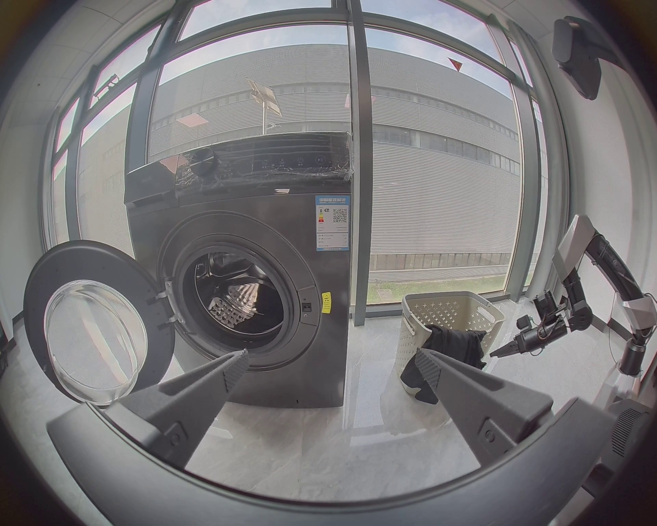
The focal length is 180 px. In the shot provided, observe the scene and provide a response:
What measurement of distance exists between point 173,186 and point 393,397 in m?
0.975

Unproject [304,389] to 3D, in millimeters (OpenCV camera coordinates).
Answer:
(-78, 415, 503)

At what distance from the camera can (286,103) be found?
767 millimetres

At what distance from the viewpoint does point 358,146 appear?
758 millimetres

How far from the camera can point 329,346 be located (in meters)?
0.445

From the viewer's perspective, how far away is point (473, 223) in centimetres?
101.5

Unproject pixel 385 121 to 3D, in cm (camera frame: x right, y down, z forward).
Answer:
(31.2, -76.7, 77.7)

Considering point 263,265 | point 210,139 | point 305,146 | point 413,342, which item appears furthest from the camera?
point 210,139

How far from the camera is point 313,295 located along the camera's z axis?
401 mm

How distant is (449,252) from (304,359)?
1134mm

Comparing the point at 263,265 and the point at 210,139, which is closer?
the point at 263,265

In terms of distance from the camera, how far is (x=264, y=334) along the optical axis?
0.513 metres

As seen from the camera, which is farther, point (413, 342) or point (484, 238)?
point (484, 238)

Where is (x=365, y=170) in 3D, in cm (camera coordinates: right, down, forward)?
(18.1, -44.7, 78.9)

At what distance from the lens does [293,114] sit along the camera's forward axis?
2.591 feet

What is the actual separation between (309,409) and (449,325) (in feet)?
2.385

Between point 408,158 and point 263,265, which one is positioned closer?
point 263,265

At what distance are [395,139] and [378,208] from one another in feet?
1.330

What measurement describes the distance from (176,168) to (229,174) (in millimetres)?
146

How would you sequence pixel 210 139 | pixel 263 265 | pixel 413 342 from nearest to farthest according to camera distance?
pixel 263 265, pixel 413 342, pixel 210 139

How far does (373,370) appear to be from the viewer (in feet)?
2.397

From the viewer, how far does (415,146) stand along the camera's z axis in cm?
83.8
